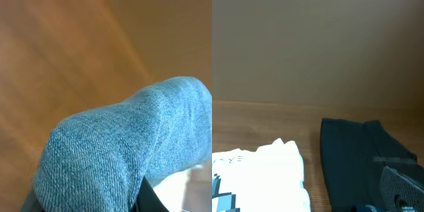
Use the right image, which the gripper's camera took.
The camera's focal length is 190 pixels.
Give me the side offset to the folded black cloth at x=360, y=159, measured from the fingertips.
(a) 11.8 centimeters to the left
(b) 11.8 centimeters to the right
b
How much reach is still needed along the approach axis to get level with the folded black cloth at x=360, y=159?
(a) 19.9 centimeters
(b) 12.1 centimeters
a
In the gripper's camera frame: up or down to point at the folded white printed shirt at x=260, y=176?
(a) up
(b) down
b
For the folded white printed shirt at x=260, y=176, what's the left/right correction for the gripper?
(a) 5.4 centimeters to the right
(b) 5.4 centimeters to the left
b
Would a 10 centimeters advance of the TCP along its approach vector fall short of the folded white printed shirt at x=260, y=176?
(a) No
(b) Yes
b
